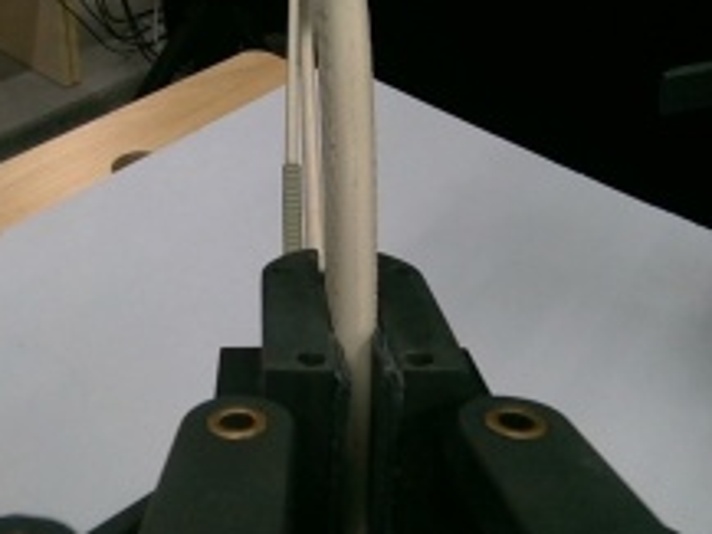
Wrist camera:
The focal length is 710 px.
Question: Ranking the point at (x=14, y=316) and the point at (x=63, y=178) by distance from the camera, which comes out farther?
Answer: the point at (x=63, y=178)

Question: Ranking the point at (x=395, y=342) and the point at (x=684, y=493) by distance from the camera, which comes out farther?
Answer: the point at (x=684, y=493)

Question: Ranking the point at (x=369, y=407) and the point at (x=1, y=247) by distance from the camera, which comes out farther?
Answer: the point at (x=1, y=247)

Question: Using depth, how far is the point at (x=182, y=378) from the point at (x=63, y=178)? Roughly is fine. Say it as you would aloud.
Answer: twenty-four centimetres

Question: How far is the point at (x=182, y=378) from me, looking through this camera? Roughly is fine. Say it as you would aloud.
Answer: forty-one centimetres

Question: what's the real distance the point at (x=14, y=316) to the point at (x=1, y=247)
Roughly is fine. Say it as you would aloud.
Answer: seven centimetres

